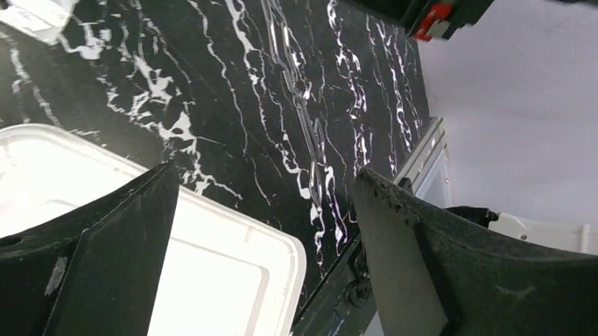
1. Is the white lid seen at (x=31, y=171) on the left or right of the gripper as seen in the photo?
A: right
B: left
B
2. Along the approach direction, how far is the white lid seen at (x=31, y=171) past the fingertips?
2.9 centimeters.
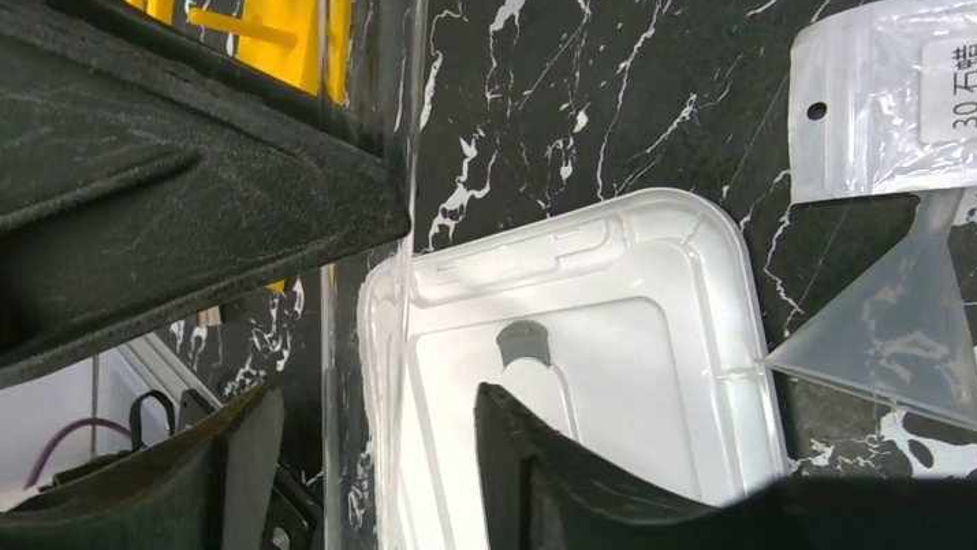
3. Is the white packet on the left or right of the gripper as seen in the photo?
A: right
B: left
A
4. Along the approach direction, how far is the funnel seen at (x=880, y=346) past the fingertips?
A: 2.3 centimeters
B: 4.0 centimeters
B
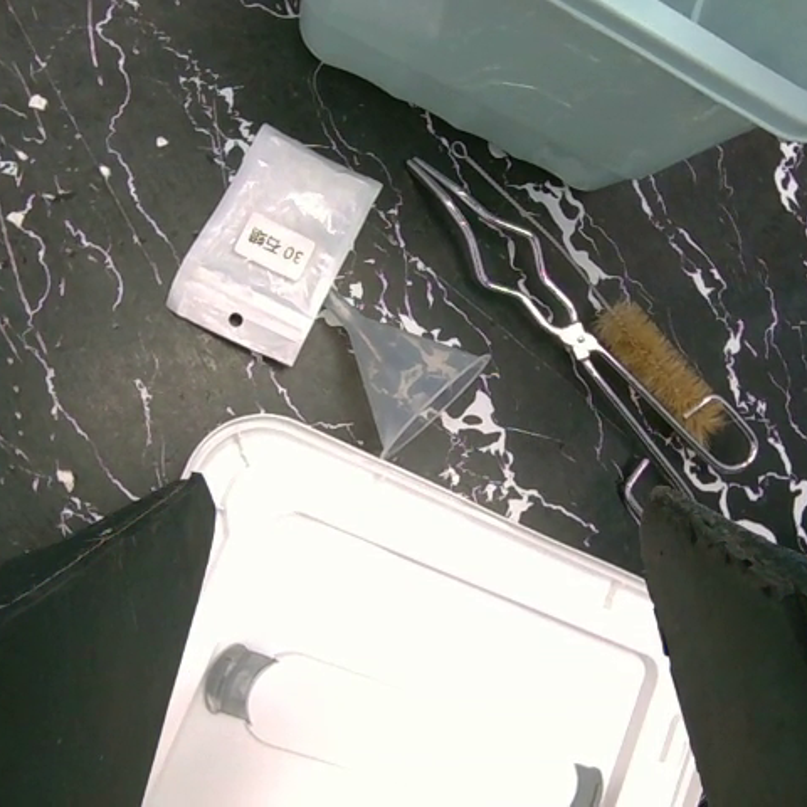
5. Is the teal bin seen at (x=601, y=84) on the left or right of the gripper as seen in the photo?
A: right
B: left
A
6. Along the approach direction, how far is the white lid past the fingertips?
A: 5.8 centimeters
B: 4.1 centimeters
A
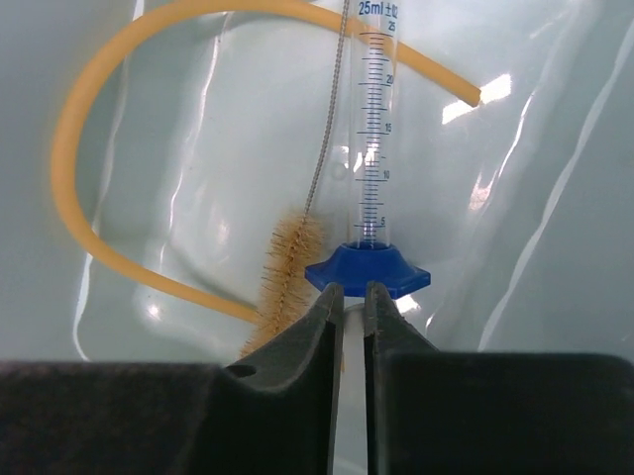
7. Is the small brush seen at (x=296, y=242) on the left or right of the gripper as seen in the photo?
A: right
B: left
B
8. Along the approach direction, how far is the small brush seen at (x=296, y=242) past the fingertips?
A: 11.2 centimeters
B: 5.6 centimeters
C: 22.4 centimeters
B
